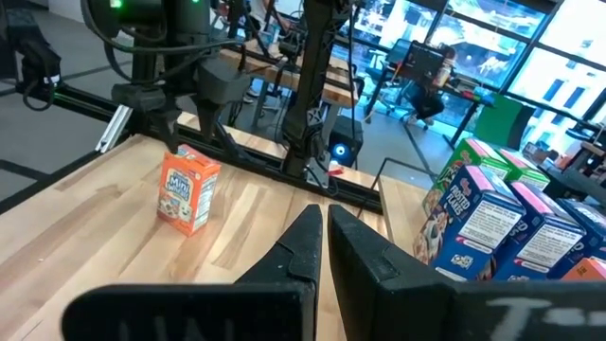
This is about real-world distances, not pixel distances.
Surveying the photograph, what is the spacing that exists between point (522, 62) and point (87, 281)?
17.107ft

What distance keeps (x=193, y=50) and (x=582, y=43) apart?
212.18 inches

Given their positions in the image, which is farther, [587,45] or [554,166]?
[587,45]

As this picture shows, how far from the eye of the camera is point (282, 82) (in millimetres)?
1736

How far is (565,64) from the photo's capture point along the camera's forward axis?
4.05 m

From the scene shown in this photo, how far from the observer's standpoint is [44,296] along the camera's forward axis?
0.34 meters

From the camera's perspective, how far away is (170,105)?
14.79 inches

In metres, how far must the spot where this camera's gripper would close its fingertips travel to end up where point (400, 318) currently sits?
0.06

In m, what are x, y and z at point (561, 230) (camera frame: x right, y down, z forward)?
(0.234, 0.055, 0.275)

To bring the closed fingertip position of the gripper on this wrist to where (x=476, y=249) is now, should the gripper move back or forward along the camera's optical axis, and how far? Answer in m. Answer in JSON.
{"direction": "forward", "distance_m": 0.189}

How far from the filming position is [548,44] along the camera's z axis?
4.02 metres

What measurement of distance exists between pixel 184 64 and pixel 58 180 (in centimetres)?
32.5

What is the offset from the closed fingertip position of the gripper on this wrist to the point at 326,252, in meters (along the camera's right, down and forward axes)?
(0.031, 0.125, 0.427)

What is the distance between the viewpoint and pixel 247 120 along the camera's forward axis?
293.0cm

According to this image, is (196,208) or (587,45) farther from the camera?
(587,45)

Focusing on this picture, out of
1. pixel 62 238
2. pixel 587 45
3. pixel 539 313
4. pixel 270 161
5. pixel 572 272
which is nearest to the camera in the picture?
pixel 539 313

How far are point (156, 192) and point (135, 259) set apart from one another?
15.6 cm

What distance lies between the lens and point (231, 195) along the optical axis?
61.2cm

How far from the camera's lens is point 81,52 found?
11.101ft

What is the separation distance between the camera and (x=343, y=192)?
0.73 m

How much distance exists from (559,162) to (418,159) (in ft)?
5.57

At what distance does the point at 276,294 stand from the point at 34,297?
0.44 metres

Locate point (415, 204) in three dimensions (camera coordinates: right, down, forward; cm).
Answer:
(18.0, 5.5, 48.9)

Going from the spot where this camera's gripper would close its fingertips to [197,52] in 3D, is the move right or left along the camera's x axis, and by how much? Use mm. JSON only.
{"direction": "left", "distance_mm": 139}

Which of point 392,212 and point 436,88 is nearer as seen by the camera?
point 392,212

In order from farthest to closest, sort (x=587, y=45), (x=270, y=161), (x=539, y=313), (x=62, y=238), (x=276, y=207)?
(x=587, y=45) > (x=270, y=161) > (x=276, y=207) > (x=62, y=238) > (x=539, y=313)

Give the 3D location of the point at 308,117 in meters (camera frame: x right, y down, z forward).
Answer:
(0.012, -0.105, 0.625)
